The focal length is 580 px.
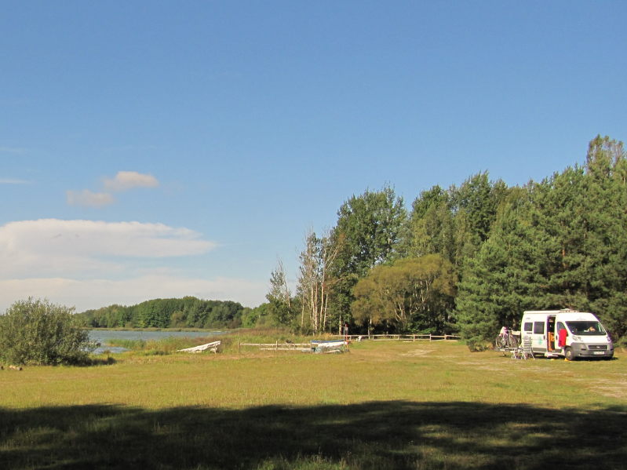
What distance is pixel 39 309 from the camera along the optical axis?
3276 centimetres

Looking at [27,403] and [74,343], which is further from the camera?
[74,343]

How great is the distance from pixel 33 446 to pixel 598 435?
949 centimetres

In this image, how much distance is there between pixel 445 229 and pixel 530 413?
6708 cm

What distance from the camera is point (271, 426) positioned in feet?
36.5

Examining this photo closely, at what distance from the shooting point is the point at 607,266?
37.5m

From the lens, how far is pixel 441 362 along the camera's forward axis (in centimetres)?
3156

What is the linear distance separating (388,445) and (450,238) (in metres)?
70.7

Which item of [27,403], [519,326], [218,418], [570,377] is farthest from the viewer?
[519,326]

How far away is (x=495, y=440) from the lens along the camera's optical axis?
380 inches

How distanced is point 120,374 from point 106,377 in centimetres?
189

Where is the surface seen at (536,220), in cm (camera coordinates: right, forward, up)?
(1664, 4352, 105)

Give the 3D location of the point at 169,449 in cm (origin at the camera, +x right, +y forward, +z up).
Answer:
(-224, 905, -332)

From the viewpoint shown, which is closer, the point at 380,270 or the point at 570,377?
the point at 570,377

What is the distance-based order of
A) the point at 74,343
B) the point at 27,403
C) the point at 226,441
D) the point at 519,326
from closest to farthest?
the point at 226,441 → the point at 27,403 → the point at 74,343 → the point at 519,326

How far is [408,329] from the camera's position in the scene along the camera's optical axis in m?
76.0

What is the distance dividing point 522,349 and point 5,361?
28.5 meters

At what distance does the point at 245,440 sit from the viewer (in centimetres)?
977

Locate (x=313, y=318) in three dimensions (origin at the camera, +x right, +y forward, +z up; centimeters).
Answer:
(0, 7656, -1103)

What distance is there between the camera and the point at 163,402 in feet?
49.3

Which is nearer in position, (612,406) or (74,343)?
(612,406)

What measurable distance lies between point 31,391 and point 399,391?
1149 cm

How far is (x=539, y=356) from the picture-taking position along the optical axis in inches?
1344
